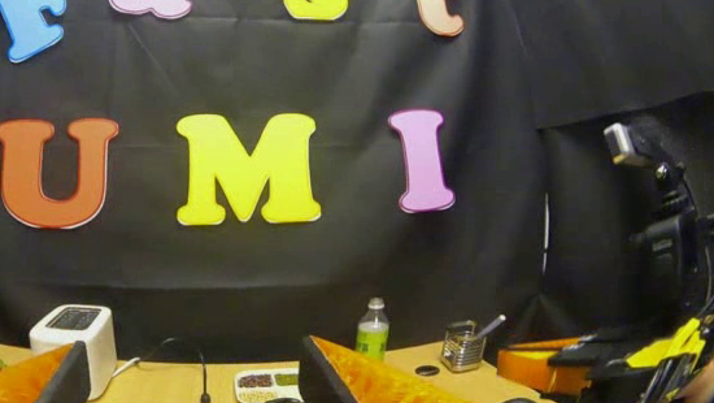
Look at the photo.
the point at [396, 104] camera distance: 1104 millimeters.
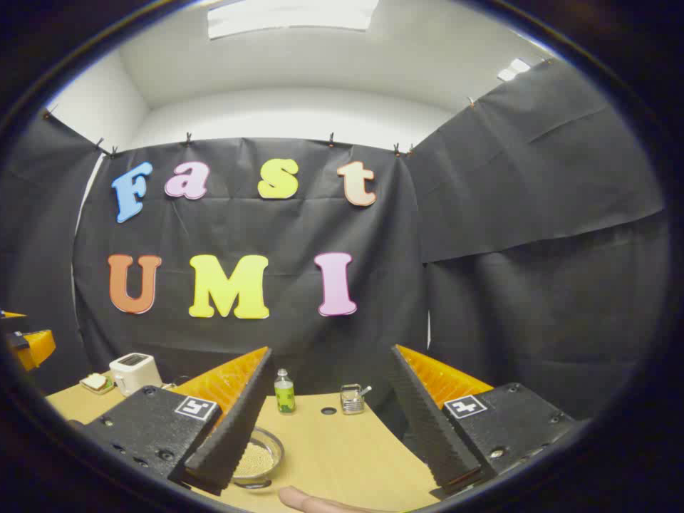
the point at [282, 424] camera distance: 508 millimeters.
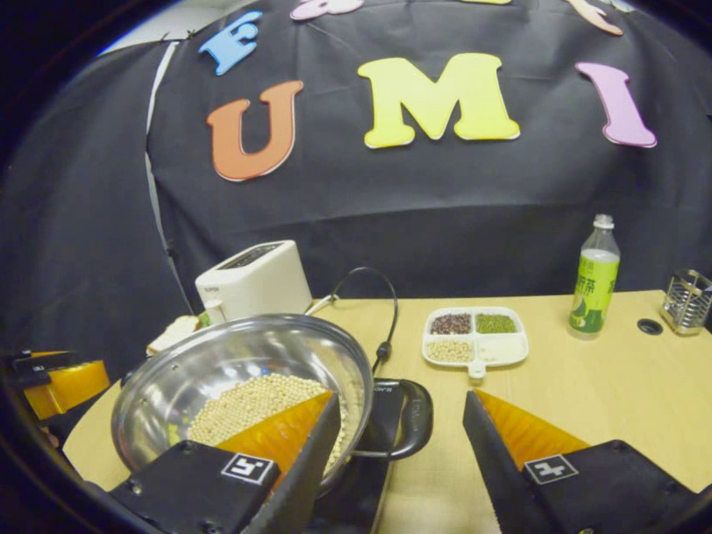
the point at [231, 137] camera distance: 649 millimeters.
